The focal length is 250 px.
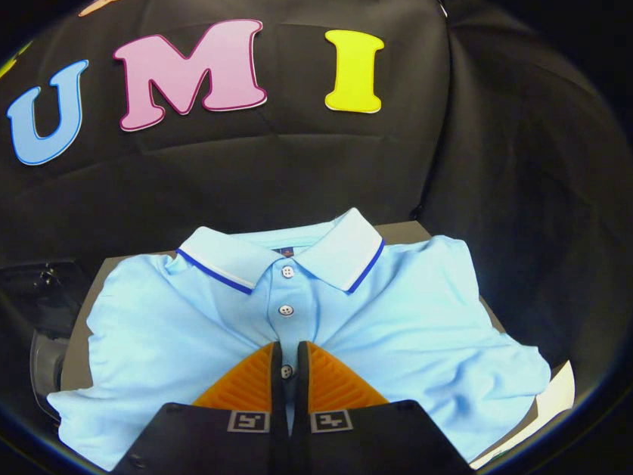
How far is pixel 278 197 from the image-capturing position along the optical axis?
67.2 centimetres

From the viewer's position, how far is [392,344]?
14.4 cm

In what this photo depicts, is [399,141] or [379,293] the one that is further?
[399,141]

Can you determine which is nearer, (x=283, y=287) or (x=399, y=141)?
(x=283, y=287)

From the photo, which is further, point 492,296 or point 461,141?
point 492,296

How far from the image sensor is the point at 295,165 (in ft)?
2.06

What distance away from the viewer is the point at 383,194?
2.531 ft

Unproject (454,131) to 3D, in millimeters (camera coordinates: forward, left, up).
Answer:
(619, -440, 376)

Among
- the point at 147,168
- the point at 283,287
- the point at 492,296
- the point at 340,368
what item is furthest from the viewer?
the point at 492,296

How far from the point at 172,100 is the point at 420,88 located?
0.65 meters

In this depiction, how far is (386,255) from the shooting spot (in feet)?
0.69

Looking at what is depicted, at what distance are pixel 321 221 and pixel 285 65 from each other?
0.53 meters

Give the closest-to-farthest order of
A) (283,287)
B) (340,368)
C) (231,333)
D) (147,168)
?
(340,368), (231,333), (283,287), (147,168)

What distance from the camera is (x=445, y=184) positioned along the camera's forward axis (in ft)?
2.40

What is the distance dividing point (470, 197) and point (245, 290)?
761 millimetres

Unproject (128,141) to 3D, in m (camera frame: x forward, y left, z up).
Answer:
(0.420, 0.439, 0.273)

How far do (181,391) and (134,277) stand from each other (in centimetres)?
12.2

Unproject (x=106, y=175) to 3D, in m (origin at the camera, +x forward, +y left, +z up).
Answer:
(0.440, 0.525, 0.188)

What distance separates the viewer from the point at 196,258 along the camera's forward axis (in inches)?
7.67

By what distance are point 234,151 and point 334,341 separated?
1.820 feet

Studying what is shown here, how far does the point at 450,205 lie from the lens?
74.3 cm

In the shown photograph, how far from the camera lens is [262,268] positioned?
0.622 feet

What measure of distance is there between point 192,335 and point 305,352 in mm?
81
